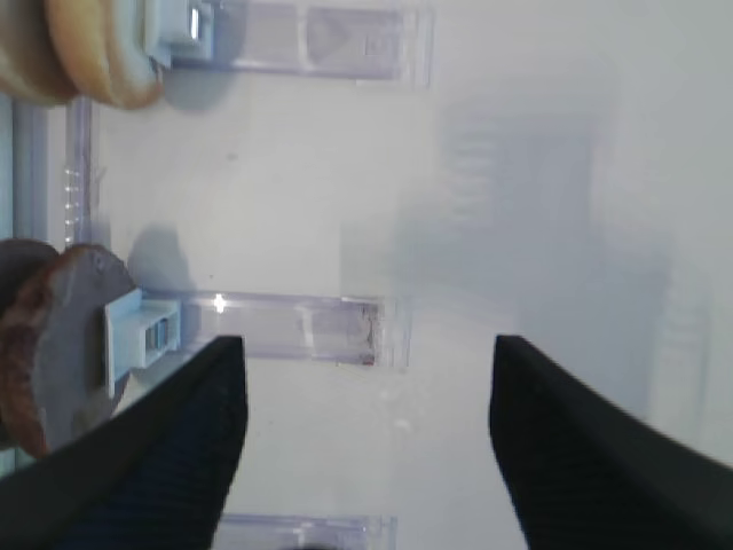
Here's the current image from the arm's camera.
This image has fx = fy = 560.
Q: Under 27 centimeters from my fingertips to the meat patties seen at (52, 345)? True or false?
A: True
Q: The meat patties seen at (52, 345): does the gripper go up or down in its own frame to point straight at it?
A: Down
